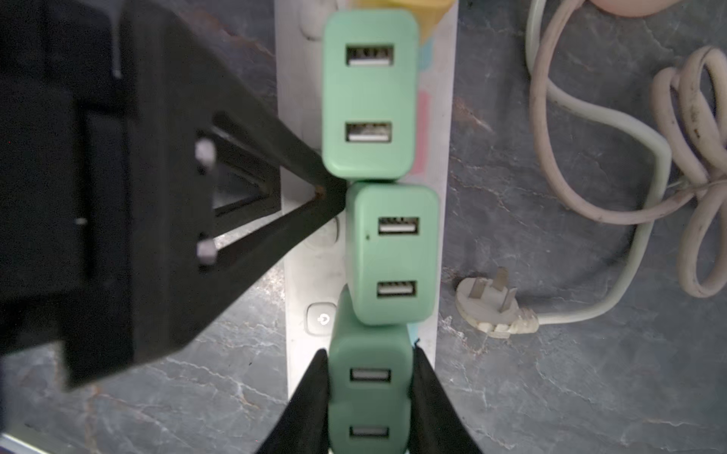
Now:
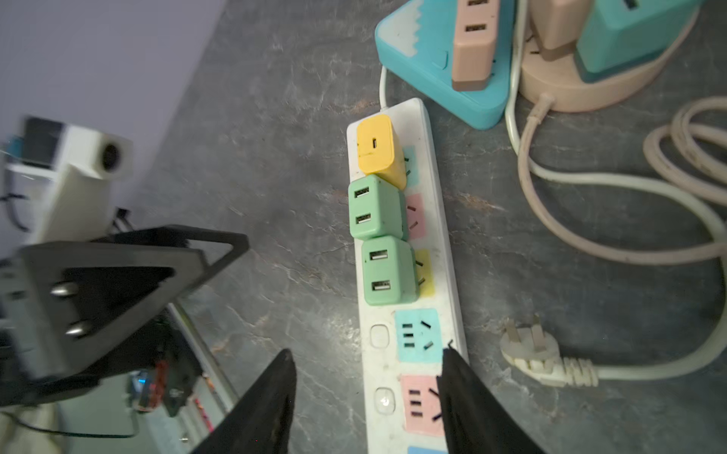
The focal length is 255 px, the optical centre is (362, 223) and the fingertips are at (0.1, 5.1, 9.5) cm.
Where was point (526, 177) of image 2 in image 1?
[544, 100]
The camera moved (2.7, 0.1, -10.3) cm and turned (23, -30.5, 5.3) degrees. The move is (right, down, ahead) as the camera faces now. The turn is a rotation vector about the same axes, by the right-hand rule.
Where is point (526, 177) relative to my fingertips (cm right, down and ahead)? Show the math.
Same point in image 1: (544, 100)
Lens distortion: small
With the camera's turn undone = (544, 100) rotated by (-23, 30.5, -5.3) degrees = (815, 131)
Disparity in x = 815 - 526 = 289 px
Pixels from centre = 815 - 362 = 453 px
Depth = (focal length * move right - pixels from centre * move ahead) / disparity = (255 * 2.7 - 453 * (-10.3)) / 289 = (688.5 - (-4665.9)) / 289 = 5354.4 / 289 = 18.5 cm
Right of the camera ~ 11.9 cm
Down from the camera ~ -3.1 cm
From the fingertips = (right, down, depth) - fingertips = (11.9, -3.1, 18.5) - (0.1, 5.1, 9.5) = (11.8, -8.2, 9.0) cm
Between the fingers? no
